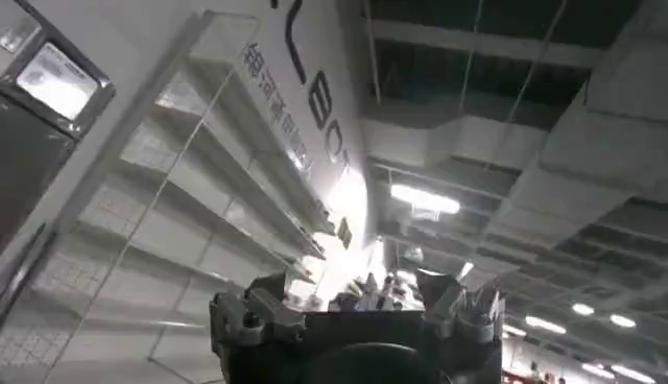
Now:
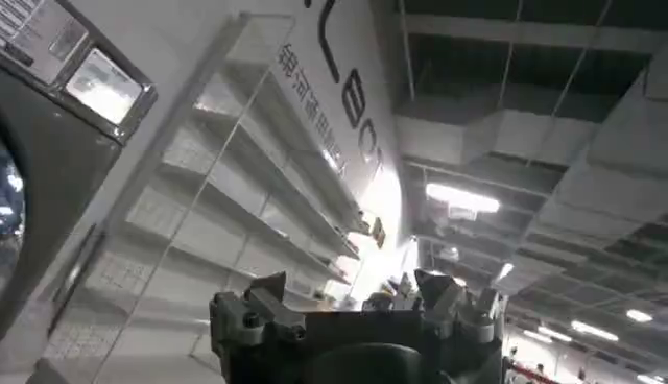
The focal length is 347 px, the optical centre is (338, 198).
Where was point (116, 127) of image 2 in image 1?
[70, 123]
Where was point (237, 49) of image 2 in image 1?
[201, 47]
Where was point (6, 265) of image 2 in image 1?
out of view
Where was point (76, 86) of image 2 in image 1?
[28, 79]
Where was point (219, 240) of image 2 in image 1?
[181, 240]
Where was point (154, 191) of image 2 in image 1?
[111, 189]
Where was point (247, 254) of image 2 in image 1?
[211, 254]
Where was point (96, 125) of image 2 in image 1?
[47, 119]
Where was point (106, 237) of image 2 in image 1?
[58, 236]
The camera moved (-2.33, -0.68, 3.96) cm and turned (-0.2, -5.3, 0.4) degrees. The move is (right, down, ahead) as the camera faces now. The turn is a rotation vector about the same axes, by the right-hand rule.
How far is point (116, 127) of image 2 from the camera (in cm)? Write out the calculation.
Match in image 1: (70, 123)
Lens distortion: small
Without the rotation = (70, 123) rotated by (0.2, 5.3, -0.4) degrees = (117, 128)
Parallax in x = 117 − 116 = 1 px, too small to triangulate
Depth ≈ 61.3 cm
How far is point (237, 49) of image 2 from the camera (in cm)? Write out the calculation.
Match in image 1: (201, 47)
Lens distortion: small
Without the rotation = (201, 47) rotated by (0.2, 5.3, -0.4) degrees = (236, 51)
Parallax in y = 51 − 49 = 2 px, too small to triangulate
Depth ≈ 182.4 cm
